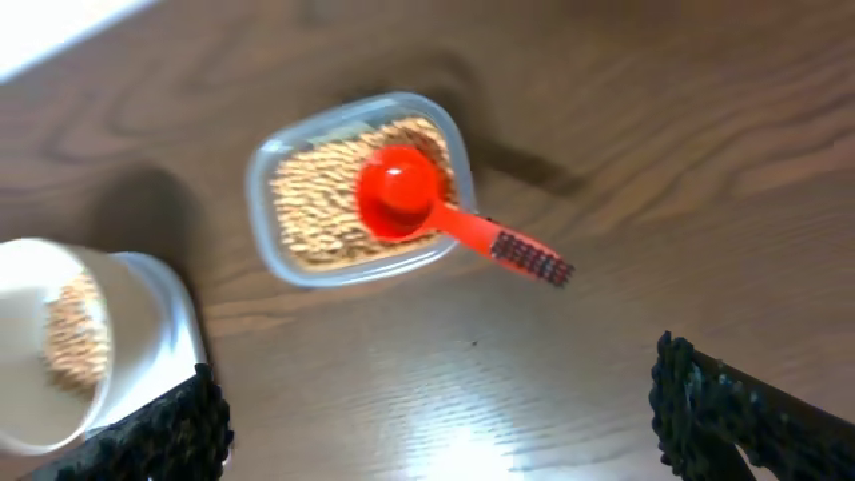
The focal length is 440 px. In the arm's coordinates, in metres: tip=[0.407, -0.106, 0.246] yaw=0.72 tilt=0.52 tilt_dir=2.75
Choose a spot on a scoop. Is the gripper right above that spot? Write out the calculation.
Scoop: at (402, 207)
Going straight down, the gripper lands at: (504, 294)
Error right in the picture: about -0.070 m
Error up in the picture: about 0.066 m
Picture right, in the arm's axes = (cos(yaw), sin(yaw)) = (cos(0.72), sin(0.72)) = (0.752, 0.659)
Picture up, in the arm's axes = (-sin(yaw), cos(yaw)) = (-0.659, 0.752)
Move = error right * picture right + error up * picture up = -0.070 * (0.752, 0.659) + 0.066 * (-0.659, 0.752) = (-0.096, 0.004) m
New position = tip + move = (0.407, -0.106) + (-0.096, 0.004) = (0.311, -0.102) m
Distance to move = sqrt((-0.096)^2 + 0.004^2) = 0.096 m
Lined up (within 0.02 m)? 0.096 >= 0.02, so no
